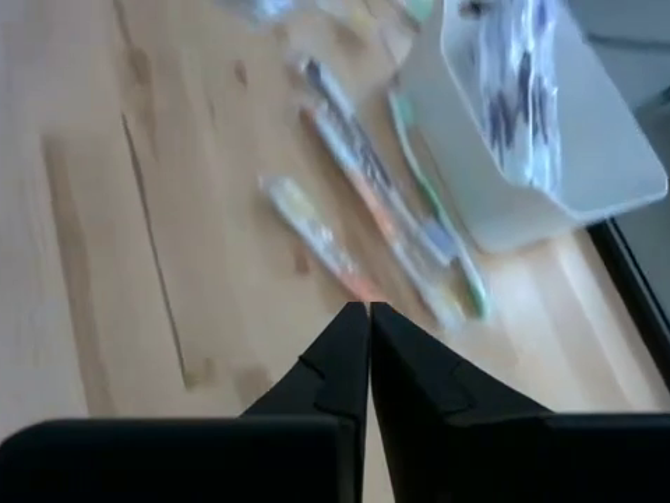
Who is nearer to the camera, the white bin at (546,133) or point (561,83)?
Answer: white bin at (546,133)
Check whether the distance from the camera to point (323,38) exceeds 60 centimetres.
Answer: Nope
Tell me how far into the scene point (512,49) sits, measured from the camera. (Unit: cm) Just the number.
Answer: 33.6
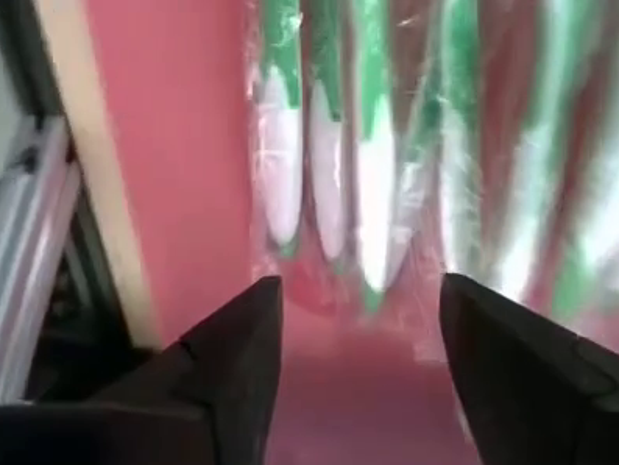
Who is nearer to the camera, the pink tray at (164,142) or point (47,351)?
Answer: pink tray at (164,142)
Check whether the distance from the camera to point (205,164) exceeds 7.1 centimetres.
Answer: Yep
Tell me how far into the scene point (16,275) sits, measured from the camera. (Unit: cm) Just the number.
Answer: 17.9
